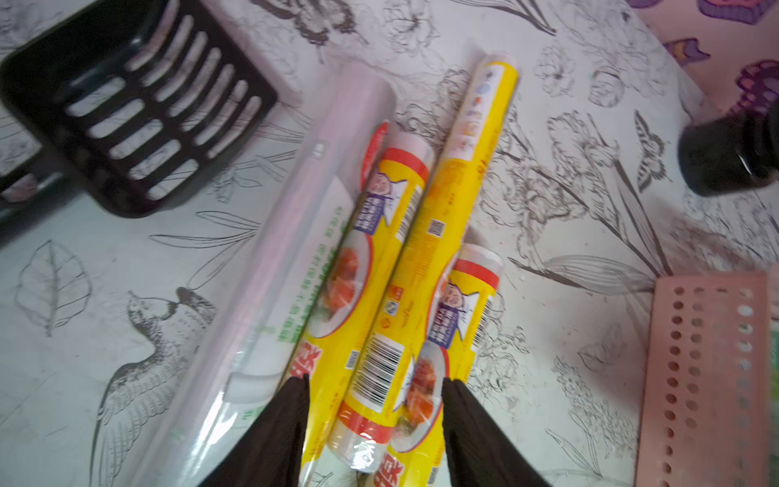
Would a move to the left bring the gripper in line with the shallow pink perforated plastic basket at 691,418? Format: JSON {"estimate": false}
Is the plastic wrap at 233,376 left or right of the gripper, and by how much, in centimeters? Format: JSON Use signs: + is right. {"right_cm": -7}
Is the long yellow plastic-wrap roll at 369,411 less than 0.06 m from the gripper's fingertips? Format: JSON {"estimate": false}
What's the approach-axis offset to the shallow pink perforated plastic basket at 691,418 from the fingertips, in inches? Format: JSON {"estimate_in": 4}
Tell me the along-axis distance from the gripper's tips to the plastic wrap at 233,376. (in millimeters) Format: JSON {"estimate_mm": 33}
